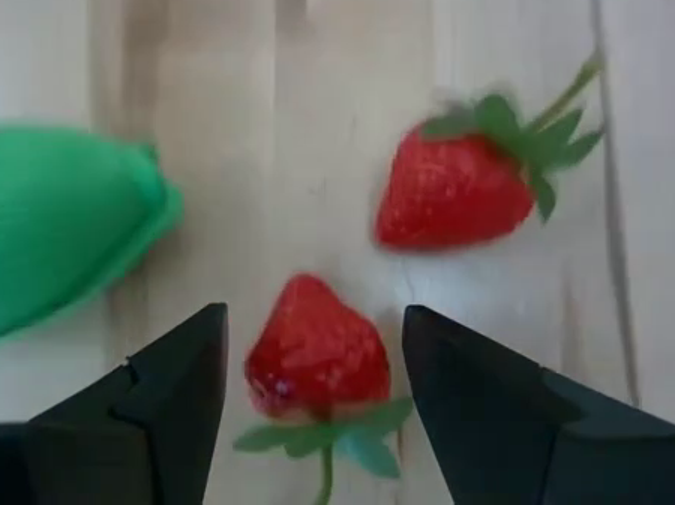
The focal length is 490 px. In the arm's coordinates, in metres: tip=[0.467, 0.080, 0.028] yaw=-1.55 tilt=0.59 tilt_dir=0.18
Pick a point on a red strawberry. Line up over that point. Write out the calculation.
Red strawberry: at (317, 363)
Where the gripper would land: (317, 325)
Offset right in the image ≈ 0.000 m
Offset up in the image ≈ -0.008 m
Image right, in the arm's axes = (cos(yaw), sin(yaw)) = (cos(-1.55), sin(-1.55)) = (0.021, -1.000)
Image up, in the arm's axes = (-sin(yaw), cos(yaw)) = (1.000, 0.021)
Move = offset right × image right + offset up × image up = 0.000 × (0.021, -1.000) + (-0.008) × (1.000, 0.021) = (-0.008, 0.000) m
New position = tip + move = (0.467, 0.080) + (-0.008, 0.000) = (0.459, 0.080) m
Distance to move = √((-0.008)² + 0.000²) = 0.008 m
Lined up already (within 0.02 m)? 0.008 < 0.02, so yes
